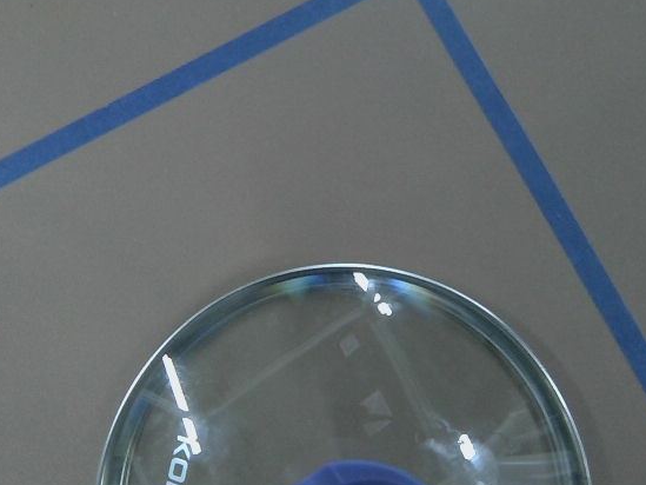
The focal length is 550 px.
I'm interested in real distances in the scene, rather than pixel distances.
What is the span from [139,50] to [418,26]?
4.38 inches

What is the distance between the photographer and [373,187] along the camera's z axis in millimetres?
213

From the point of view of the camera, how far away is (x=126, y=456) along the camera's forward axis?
0.199 metres

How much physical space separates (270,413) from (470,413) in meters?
0.074

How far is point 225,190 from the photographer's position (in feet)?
0.697

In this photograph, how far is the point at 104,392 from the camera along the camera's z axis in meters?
0.205

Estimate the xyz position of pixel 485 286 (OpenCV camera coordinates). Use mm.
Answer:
(62, 17, 210)

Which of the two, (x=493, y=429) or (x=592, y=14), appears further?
(x=592, y=14)

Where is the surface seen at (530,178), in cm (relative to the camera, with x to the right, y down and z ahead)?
(8.1, -2.5, 21.4)

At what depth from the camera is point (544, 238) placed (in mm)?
212

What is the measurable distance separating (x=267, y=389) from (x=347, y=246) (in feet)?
0.202

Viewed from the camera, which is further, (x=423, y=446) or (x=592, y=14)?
(x=592, y=14)

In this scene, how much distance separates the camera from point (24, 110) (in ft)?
0.704

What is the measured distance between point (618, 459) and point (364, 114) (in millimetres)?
163

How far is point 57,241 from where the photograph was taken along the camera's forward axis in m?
0.210

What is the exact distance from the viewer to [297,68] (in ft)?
0.712

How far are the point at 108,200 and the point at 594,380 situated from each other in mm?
198

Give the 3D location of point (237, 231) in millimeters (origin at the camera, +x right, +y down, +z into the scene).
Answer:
(-33, -4, 211)

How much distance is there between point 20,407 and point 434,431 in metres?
0.155

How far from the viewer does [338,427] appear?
0.662 ft
